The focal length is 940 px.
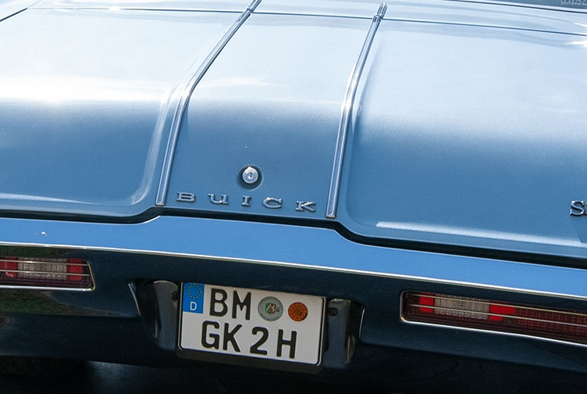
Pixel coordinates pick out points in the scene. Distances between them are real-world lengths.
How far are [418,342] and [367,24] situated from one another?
97 centimetres

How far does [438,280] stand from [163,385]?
1658mm

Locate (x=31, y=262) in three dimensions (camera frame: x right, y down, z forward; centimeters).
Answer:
(-54, 13, 193)

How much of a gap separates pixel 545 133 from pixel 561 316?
38 centimetres

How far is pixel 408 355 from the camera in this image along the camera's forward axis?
1.92 metres

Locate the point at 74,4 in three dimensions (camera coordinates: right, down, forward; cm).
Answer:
(-66, -58, 278)

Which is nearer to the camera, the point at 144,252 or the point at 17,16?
the point at 144,252

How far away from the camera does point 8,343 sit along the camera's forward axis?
84.2 inches

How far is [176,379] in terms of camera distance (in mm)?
3248

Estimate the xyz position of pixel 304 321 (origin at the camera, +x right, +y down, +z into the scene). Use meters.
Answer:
(0.02, 0.25, 1.91)

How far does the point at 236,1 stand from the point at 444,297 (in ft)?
4.16

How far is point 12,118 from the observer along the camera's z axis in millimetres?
2003

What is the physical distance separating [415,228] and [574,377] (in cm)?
44

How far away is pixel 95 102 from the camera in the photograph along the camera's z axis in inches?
79.8

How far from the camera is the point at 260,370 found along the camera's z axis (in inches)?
86.0

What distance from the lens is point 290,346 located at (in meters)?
1.94

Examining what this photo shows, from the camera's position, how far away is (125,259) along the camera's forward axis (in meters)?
1.86

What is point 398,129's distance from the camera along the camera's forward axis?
193cm

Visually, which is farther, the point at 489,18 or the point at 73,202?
the point at 489,18

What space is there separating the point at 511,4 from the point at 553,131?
99cm
